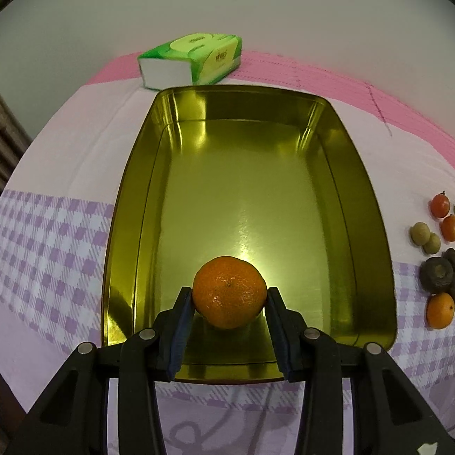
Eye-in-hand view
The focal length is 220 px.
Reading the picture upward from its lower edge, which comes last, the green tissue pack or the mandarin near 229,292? the green tissue pack
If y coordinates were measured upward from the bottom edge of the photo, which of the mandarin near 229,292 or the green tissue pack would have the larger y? the green tissue pack
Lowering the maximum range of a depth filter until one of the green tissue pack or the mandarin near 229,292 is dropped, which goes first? the green tissue pack
